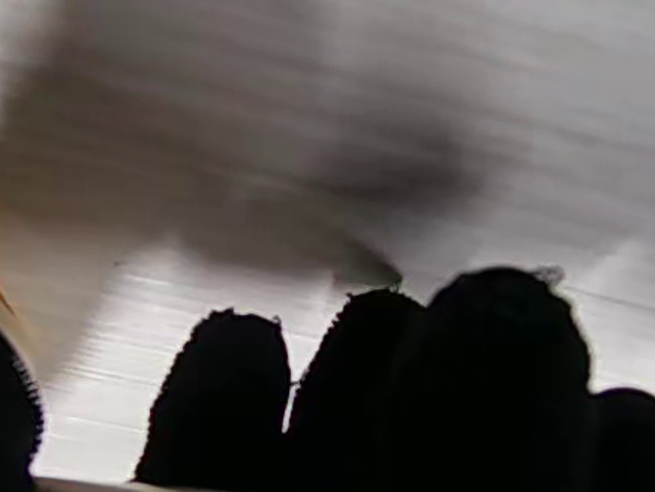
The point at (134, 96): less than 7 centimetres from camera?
no

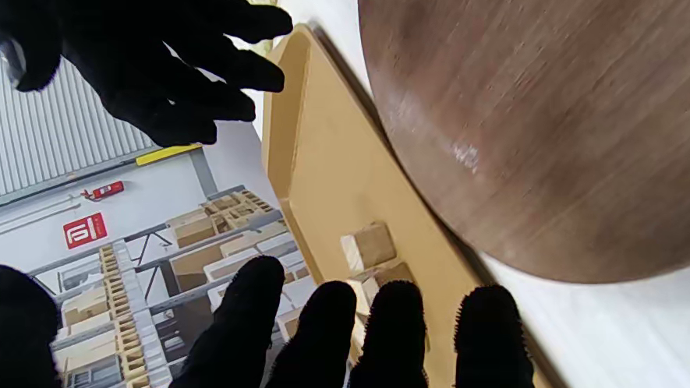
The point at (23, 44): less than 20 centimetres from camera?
yes

